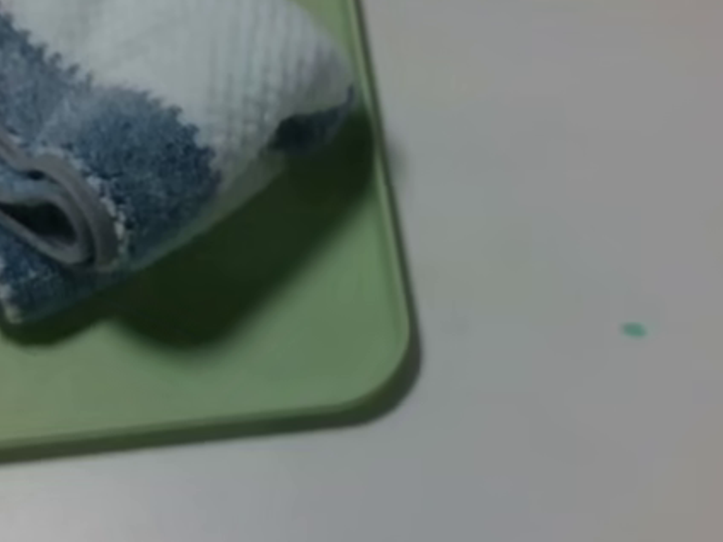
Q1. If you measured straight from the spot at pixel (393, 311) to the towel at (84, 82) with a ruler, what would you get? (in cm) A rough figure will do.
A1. approximately 14 centimetres

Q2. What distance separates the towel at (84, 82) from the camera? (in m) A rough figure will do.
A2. approximately 0.36 metres

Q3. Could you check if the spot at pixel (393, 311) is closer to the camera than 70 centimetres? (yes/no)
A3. yes

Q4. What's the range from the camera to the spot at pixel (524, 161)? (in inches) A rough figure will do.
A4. approximately 18 inches

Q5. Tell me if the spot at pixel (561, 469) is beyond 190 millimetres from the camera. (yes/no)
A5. yes

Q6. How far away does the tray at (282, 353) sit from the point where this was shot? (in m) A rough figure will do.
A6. approximately 0.39 metres

